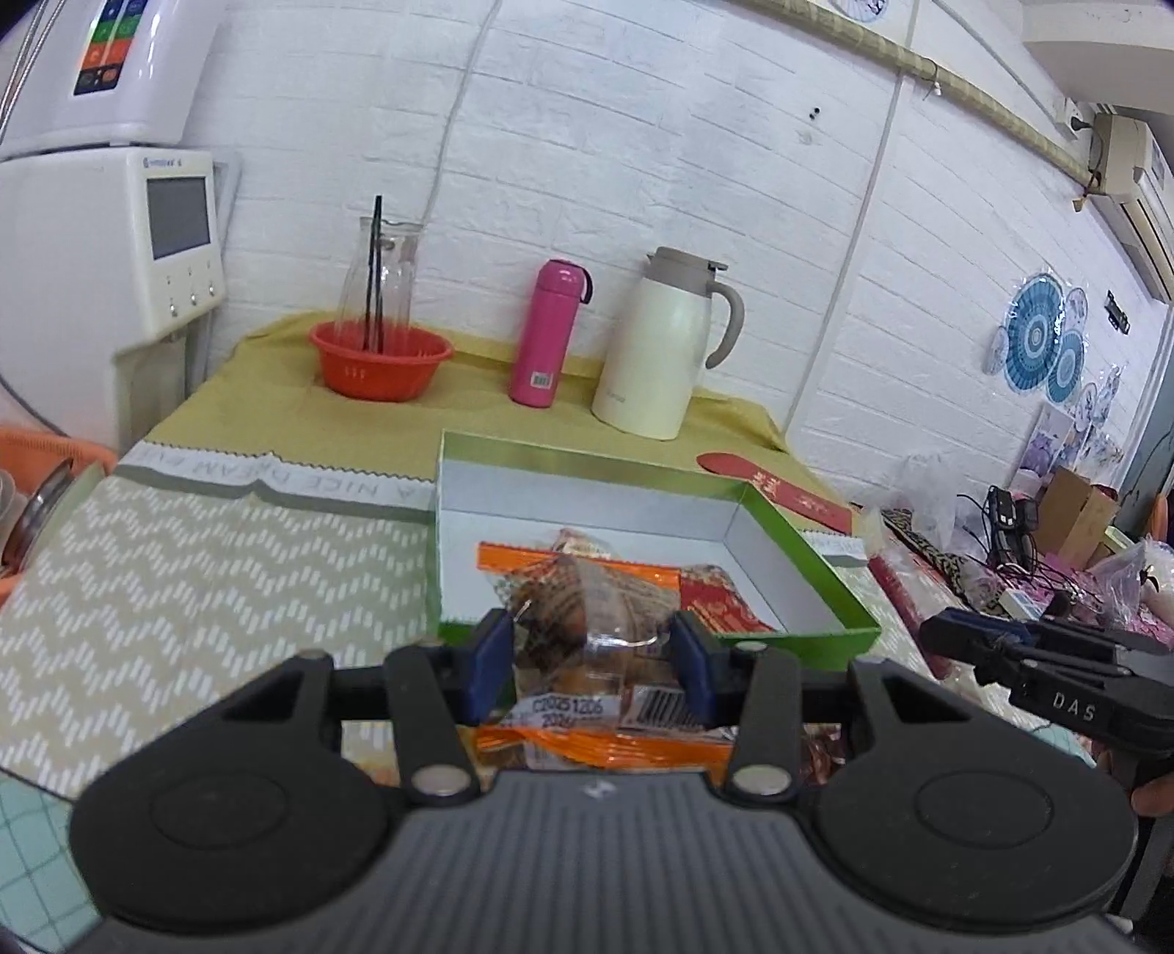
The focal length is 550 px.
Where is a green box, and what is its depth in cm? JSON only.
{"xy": [499, 492], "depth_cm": 43.3}
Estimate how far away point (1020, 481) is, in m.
1.246
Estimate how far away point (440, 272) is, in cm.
69.2
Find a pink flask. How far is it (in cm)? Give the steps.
Pixel: (564, 282)
Opposite edges: (531, 406), (571, 263)
Size in pixels = sqrt((571 - 531)**2 + (406 - 263)**2) = 148 px
Real size ~ 20.0 cm
Distance from the camera = focal length * real size / size in pixels = 550 * 20.0 / 148 = 74.3 cm
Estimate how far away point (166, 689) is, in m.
0.196
